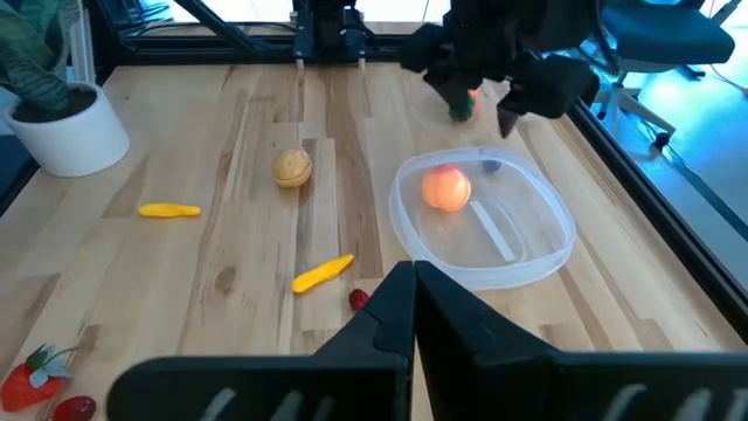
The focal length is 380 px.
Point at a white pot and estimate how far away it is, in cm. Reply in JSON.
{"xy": [76, 145], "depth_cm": 42.1}
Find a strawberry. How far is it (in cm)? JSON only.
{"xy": [32, 385], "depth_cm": 27.4}
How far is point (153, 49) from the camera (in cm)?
64.6
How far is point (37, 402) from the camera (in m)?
0.278
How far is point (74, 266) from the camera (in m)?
0.361
